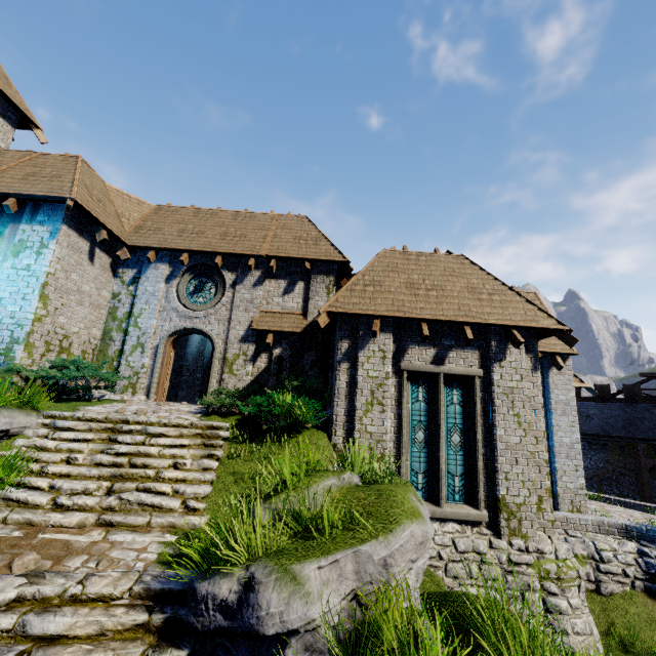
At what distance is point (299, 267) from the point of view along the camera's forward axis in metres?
13.5

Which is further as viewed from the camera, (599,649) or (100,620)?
(599,649)

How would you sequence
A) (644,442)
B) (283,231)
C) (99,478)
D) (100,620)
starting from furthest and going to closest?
(644,442) → (283,231) → (99,478) → (100,620)

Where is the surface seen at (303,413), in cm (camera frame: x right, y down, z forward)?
(-64, 227, 869)

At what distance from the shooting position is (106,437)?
305 inches

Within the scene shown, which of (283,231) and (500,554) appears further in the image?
(283,231)

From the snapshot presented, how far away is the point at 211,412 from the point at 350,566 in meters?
7.39

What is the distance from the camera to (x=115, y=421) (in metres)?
8.36

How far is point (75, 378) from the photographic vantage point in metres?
9.66

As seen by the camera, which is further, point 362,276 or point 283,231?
point 283,231

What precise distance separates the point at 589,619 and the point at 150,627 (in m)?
9.65

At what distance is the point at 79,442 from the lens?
7.62 metres

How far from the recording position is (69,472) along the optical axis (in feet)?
21.7

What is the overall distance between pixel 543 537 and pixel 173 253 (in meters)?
15.3

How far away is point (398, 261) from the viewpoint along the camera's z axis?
11578 millimetres

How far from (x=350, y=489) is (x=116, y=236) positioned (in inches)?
486

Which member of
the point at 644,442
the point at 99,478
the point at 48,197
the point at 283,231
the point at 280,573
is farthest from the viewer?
the point at 644,442

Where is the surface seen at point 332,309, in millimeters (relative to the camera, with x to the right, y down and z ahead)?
(132, -542, 9375)

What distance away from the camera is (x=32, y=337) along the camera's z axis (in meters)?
9.70

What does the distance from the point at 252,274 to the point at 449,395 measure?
28.0 feet

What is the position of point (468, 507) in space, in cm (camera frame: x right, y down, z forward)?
(371, 473, 863)

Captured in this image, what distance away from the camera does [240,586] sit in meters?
3.74

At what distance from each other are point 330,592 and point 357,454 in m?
2.91
